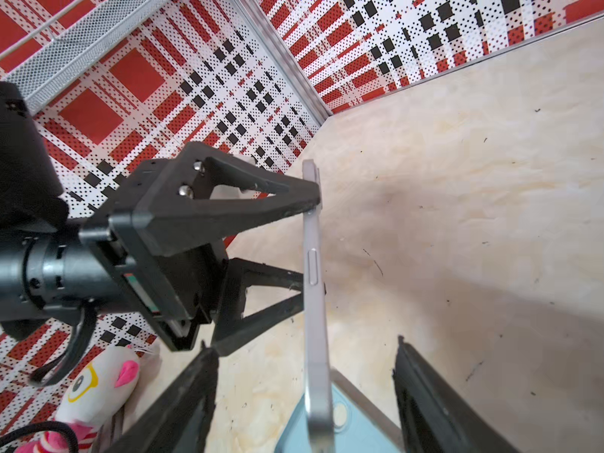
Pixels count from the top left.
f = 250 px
Q: depth of point (10, 242)
A: 13.9 cm
Q: How far does point (572, 266) lie from the point of view of this shot?
A: 15.7 cm
Q: What's the camera's distance to point (499, 130)?
A: 26.1 cm
Q: How far is point (529, 409) from where the picture was taken?
A: 13.5 cm
Q: Which one is closer to the lens, point (209, 33) or point (540, 165), in this image?
A: Point (540, 165)
Q: Please report the distance between the lens and point (549, 413).
A: 13.0 cm
